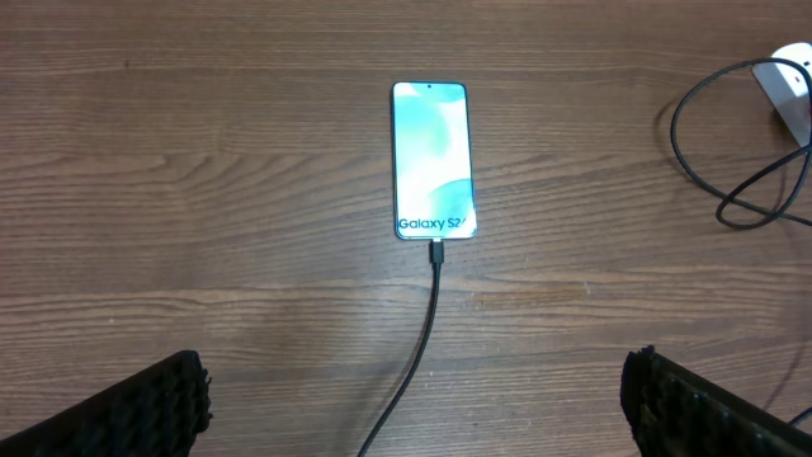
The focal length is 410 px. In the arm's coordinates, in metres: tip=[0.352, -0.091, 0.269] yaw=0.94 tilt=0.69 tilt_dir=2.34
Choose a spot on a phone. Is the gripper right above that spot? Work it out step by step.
Phone: pixel (435, 207)
Spot straight below the gripper: (361, 336)
Gap right in the picture ≈ 0.065 m
Gap up in the picture ≈ 0.118 m
Picture right, in the arm's axes = (cos(yaw), sin(yaw)) = (cos(0.94), sin(0.94)) = (0.590, 0.808)
Picture up, in the arm's axes = (-sin(yaw), cos(yaw)) = (-0.808, 0.590)
Move = gap right × picture right + gap up × picture up = 0.065 × (0.590, 0.808) + 0.118 × (-0.808, 0.590) = (-0.057, 0.122) m
New position = tip + move = (0.352, -0.091) + (-0.057, 0.122) = (0.295, 0.031) m
Distance to move = √((-0.057)² + 0.122²) = 0.135 m
Lined up (within 0.02 m)? 0.135 ≥ 0.02, so no
